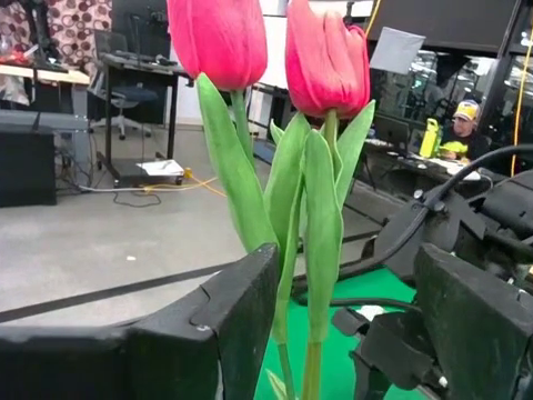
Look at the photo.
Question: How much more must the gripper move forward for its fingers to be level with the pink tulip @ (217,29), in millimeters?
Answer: Along where the gripper points, the separation between its tips and the pink tulip @ (217,29) is 33 mm.

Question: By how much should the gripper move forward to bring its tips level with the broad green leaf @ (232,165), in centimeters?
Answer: Depth-wise, along the approach, the broad green leaf @ (232,165) lies in front of the fingers by 2.7 cm.

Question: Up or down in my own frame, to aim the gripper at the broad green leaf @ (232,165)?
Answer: To aim directly at the broad green leaf @ (232,165), the end effector must shift, in its own frame, up.

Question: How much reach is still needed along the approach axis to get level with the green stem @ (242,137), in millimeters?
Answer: The fingertips would come level with the green stem @ (242,137) after a forward move of 37 mm.

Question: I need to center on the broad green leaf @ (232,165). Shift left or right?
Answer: With the gripper as reference, the broad green leaf @ (232,165) sits to the left.

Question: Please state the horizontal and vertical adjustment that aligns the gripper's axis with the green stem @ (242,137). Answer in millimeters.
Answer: To center the green stem @ (242,137) on the tool axis, the gripper moves 36 mm left and 33 mm up.

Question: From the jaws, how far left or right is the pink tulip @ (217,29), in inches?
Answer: The lateral shift required before the jaws line up with the pink tulip @ (217,29) is 1.6 in left.

